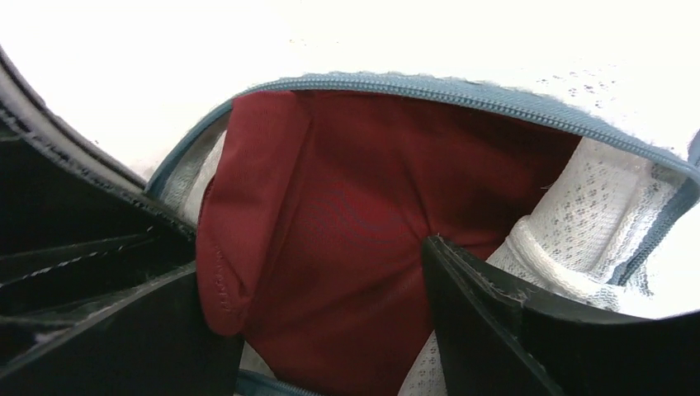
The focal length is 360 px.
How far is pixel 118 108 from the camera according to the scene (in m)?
0.215

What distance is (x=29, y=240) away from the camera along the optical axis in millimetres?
101

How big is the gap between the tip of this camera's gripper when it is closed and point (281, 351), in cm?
5.4

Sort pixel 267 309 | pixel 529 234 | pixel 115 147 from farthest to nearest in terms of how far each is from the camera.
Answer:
1. pixel 115 147
2. pixel 267 309
3. pixel 529 234

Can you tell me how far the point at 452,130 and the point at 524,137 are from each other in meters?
0.029

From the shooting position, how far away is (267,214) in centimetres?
11.2

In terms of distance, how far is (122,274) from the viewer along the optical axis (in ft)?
0.397

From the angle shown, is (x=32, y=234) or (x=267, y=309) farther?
(x=267, y=309)

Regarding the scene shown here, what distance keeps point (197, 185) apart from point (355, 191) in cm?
5.9

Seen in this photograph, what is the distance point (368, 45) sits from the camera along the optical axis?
0.218m

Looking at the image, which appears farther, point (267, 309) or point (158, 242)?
point (267, 309)

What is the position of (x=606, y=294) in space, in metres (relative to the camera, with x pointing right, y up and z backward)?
(0.085, -0.032, -0.116)

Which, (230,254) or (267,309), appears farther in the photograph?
(267,309)

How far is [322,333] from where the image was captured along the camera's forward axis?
5.95 inches

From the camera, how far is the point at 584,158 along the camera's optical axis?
0.387ft

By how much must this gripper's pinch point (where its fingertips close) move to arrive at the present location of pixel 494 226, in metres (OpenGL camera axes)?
(0.065, 0.006, -0.001)

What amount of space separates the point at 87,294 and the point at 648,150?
17.8cm

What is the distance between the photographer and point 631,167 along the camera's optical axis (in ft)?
0.370

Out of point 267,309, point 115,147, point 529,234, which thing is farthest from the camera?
point 115,147

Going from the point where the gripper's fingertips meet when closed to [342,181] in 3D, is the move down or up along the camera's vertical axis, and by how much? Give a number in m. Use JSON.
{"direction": "up", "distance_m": 0.024}

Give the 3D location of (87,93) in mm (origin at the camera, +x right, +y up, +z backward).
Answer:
(-160, 64, -217)

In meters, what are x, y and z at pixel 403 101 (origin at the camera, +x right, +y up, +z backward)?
(0.021, 0.036, -0.134)

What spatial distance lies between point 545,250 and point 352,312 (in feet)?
0.255

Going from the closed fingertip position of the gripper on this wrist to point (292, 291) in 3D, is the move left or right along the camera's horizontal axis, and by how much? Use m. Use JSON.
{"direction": "left", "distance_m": 0.019}

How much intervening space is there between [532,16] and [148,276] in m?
0.250

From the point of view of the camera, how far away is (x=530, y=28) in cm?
21.8

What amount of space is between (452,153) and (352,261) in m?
0.059
